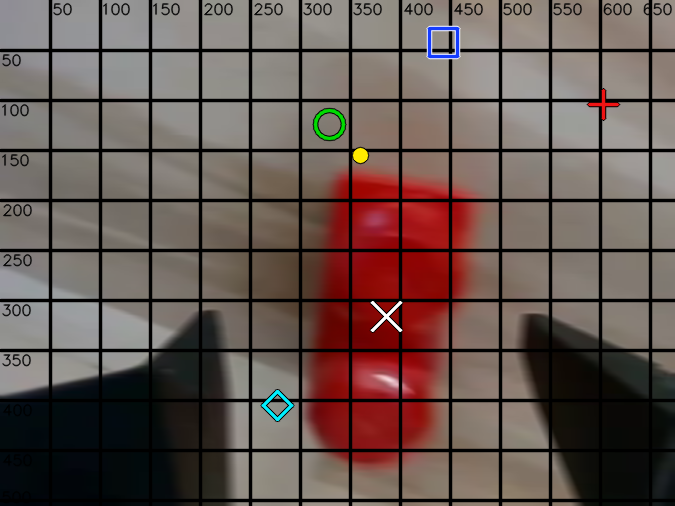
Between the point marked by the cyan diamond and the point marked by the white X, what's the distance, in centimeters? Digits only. 6.6
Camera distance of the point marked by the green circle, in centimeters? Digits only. 11.5
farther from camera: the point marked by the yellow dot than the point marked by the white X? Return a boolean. True
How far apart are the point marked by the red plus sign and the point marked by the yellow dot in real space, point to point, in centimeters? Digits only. 6.2
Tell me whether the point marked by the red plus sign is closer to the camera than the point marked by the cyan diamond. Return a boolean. True
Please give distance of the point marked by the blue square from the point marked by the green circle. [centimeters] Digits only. 3.3
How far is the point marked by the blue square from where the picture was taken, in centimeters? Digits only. 10.7
